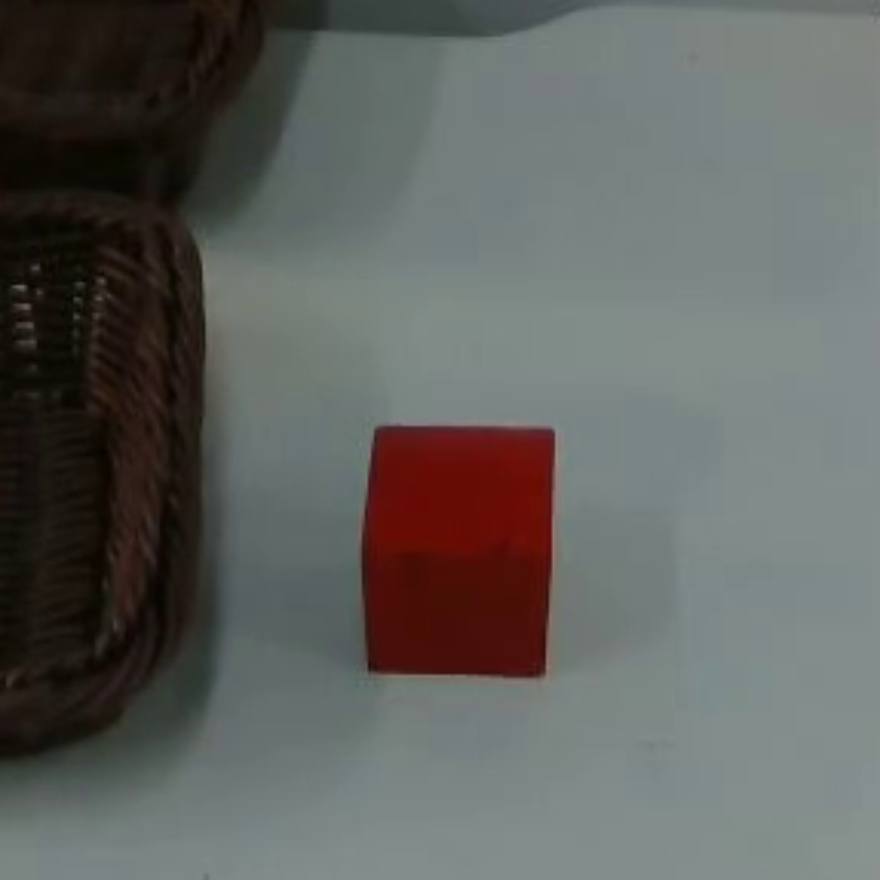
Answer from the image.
Prompt: Jaw opening for the small red cube at column 461, row 495? No need to be exact. Don't use digits.
Response: Five centimetres.

Prompt: What distance is the small red cube at column 461, row 495 from the camera at? No need to be exact. Don't use digits.
Response: Forty-eight centimetres.

